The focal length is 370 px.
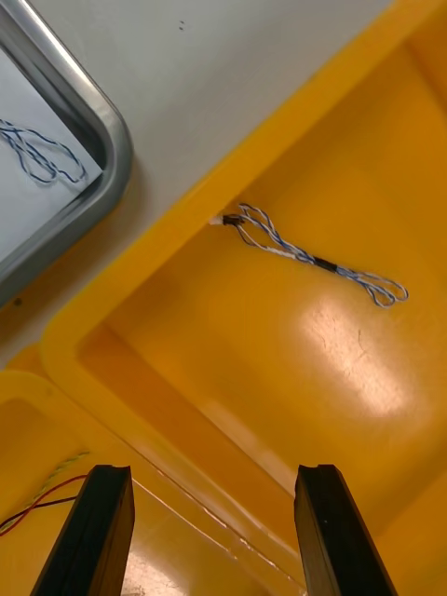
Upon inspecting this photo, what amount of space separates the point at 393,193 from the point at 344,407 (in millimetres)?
162

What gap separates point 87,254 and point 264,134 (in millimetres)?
129

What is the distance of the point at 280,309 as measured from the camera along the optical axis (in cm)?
25.6

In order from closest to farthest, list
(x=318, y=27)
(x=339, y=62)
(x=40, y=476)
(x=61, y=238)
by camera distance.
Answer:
(x=339, y=62), (x=61, y=238), (x=318, y=27), (x=40, y=476)

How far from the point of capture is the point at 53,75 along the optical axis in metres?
0.187

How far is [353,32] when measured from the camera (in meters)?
0.228

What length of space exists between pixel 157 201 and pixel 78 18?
0.107 meters

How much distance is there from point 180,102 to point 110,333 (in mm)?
149

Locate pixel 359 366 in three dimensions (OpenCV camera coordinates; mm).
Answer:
(109, 52, 277)

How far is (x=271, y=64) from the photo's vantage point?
0.224m

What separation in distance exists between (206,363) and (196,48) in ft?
0.647

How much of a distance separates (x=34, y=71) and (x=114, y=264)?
0.402 feet

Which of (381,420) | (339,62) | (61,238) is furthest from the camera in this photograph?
(381,420)

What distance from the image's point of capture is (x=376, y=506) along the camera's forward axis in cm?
31.0

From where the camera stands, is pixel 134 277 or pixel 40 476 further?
pixel 40 476

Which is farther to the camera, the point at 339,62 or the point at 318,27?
the point at 318,27

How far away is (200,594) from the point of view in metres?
0.296

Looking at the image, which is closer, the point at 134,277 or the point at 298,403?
the point at 134,277

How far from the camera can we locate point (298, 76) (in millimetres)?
228

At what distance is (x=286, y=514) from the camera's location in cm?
25.3

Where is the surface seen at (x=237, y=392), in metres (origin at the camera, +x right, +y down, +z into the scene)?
(0.015, 0.068, 0.264)

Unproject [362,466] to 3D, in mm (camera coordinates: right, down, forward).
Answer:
(120, 138, 298)

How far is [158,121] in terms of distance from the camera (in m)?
0.220
